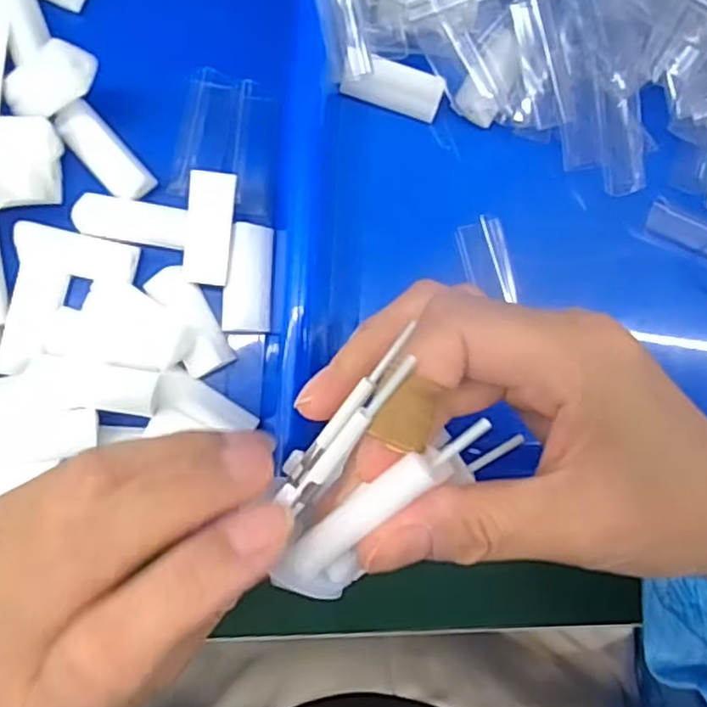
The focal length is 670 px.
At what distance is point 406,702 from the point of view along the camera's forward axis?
1.116 feet

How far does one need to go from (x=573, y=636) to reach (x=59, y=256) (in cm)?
40.1

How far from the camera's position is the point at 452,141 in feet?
1.030

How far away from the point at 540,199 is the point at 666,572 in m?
0.185

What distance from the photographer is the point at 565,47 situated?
0.286 m

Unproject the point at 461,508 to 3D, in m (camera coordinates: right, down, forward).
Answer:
(0.029, 0.040, 0.175)

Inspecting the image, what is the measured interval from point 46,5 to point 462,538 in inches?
10.96

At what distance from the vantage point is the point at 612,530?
180mm

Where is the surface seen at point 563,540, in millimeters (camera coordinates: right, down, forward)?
(57, 50, 179)

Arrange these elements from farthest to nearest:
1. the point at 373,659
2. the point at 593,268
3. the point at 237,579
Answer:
the point at 373,659, the point at 593,268, the point at 237,579

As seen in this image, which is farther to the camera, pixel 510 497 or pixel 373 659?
pixel 373 659

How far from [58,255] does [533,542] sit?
0.712 feet

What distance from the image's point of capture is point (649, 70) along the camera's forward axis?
0.957 ft

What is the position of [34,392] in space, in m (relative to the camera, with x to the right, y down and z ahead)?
(-0.123, 0.015, 0.270)

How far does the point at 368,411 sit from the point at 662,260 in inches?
8.39

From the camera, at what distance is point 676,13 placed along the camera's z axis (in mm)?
284

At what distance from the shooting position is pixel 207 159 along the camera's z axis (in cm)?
29.3

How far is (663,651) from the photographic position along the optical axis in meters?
0.265

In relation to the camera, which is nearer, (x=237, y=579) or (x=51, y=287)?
(x=237, y=579)

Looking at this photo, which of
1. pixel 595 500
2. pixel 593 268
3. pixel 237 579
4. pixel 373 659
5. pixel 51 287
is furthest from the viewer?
pixel 373 659

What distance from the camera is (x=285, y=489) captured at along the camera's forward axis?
0.184m

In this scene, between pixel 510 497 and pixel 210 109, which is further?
pixel 210 109

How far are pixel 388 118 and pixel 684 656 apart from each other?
10.21 inches
